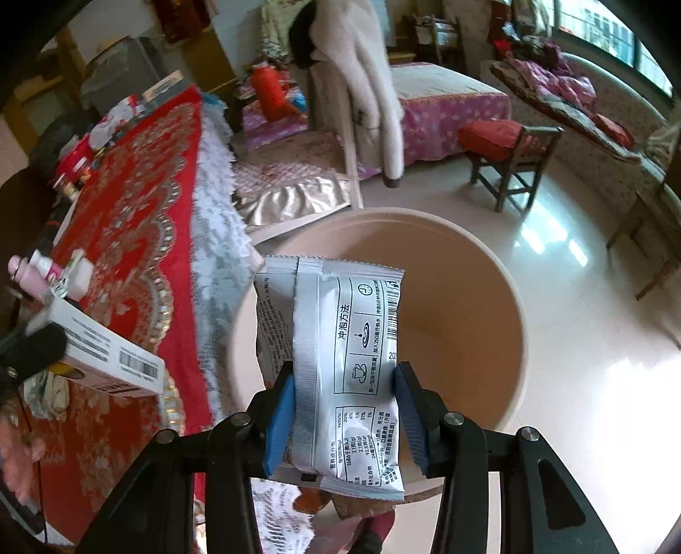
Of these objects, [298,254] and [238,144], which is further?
[238,144]

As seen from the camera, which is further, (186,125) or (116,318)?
(186,125)

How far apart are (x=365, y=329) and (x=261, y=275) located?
0.056 m

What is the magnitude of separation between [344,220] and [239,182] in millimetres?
655

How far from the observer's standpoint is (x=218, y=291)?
31.2 centimetres

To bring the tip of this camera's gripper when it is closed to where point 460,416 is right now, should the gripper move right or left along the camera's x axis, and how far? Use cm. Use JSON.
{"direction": "right", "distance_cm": 3.7}

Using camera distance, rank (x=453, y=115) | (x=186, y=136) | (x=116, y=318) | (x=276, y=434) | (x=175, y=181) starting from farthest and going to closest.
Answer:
(x=453, y=115) → (x=186, y=136) → (x=175, y=181) → (x=116, y=318) → (x=276, y=434)

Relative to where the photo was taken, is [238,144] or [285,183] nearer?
[285,183]

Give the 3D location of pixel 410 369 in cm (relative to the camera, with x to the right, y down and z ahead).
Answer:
(2.9, 2.8, 10.6)

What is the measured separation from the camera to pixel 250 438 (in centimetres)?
6.9

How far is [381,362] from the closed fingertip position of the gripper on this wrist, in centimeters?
2.7

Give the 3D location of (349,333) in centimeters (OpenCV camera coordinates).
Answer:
(0.3, 1.3, 11.0)

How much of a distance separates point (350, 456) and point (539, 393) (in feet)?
3.133

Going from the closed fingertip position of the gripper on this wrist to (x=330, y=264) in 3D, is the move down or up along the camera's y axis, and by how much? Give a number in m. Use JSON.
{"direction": "up", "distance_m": 0.055}

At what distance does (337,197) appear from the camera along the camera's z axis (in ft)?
2.369

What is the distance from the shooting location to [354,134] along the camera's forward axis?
0.571m

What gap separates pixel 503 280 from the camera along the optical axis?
0.196 m

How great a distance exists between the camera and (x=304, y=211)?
713mm

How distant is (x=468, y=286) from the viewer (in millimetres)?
232

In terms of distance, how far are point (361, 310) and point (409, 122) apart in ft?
4.326

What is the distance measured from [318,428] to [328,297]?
54 mm

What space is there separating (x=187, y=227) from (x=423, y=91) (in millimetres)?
1355

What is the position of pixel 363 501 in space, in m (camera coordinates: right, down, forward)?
(0.033, 0.316, 0.330)

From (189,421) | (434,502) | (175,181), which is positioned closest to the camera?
(189,421)

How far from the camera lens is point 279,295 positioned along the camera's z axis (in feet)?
0.389

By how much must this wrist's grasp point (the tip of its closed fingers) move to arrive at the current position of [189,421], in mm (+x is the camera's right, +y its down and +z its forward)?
(-122, 57, 38)

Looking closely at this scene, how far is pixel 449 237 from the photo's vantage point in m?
0.239
